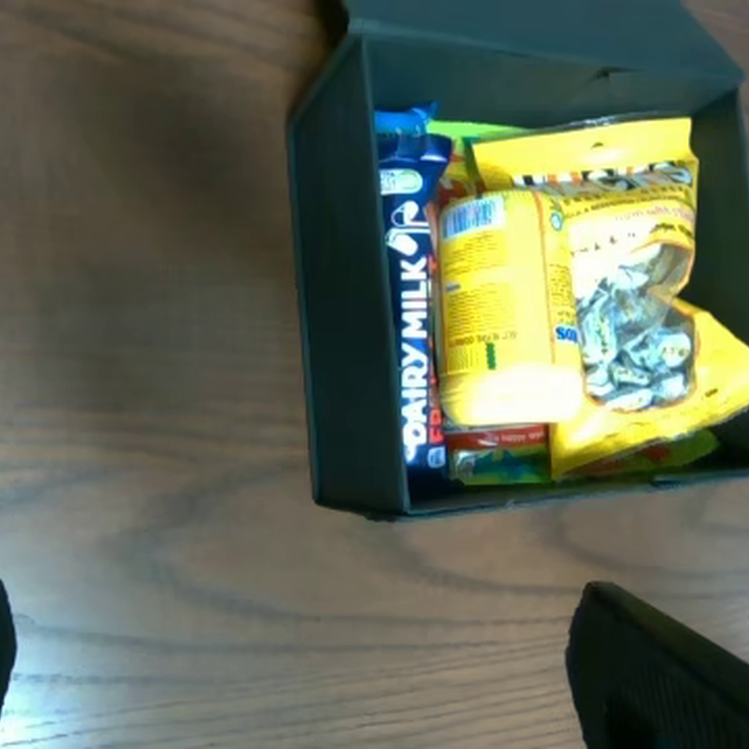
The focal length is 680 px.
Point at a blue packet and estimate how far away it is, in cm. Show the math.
Position in the image: (412, 152)
Edges: (411, 109), (438, 478)
Size in the image = √((438 - 411)² + (478 - 109)²) = 370 px
Actual size ≈ 15.9 cm
Distance from the camera = focal length · actual size / size in the image = 680 · 15.9 / 370 = 29.2 cm
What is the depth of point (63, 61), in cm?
29.4
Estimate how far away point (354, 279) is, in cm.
26.5
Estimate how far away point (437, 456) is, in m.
0.27
